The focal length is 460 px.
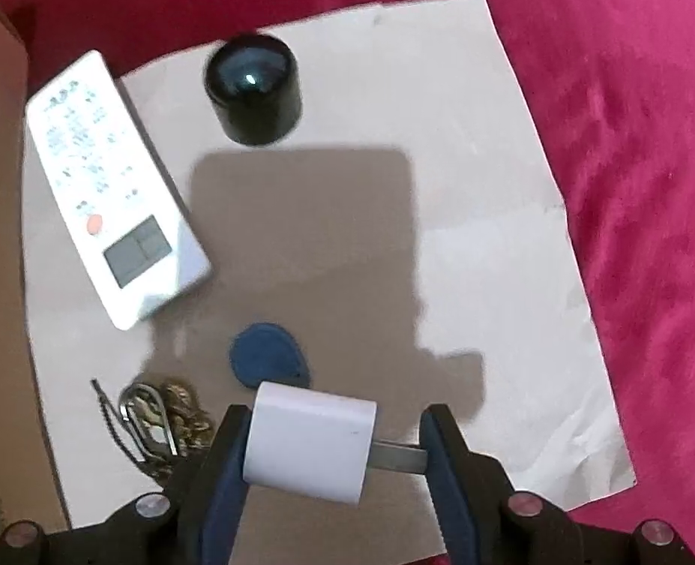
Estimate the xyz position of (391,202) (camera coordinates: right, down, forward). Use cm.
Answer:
(1.8, -3.3, 18.8)

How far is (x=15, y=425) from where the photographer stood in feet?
0.483

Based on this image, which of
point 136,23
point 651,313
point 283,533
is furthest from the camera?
point 136,23

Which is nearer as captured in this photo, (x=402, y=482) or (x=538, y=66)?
(x=402, y=482)

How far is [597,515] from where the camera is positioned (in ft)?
0.549

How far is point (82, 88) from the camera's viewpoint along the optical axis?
17.5 centimetres

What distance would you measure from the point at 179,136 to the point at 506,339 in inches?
6.57

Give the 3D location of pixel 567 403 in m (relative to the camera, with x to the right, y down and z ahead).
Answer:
(0.093, 0.050, 0.175)

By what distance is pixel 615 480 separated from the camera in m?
0.169

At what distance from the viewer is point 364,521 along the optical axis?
0.165 m

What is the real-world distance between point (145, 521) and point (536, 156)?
0.657 feet

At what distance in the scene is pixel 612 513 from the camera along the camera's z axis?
167 millimetres

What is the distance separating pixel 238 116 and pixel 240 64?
21 millimetres

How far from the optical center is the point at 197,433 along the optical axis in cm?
16.8

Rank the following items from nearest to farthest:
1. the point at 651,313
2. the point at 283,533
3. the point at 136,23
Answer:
1. the point at 283,533
2. the point at 651,313
3. the point at 136,23

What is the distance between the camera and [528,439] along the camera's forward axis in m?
0.172

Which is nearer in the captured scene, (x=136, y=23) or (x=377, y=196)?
(x=377, y=196)

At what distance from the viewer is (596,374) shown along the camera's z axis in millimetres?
178

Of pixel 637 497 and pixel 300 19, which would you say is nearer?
pixel 637 497

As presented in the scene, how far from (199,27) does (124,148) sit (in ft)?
0.284

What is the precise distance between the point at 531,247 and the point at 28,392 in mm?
228

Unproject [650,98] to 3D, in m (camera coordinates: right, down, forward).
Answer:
(0.172, -0.105, 0.206)

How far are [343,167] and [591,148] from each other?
0.404 feet
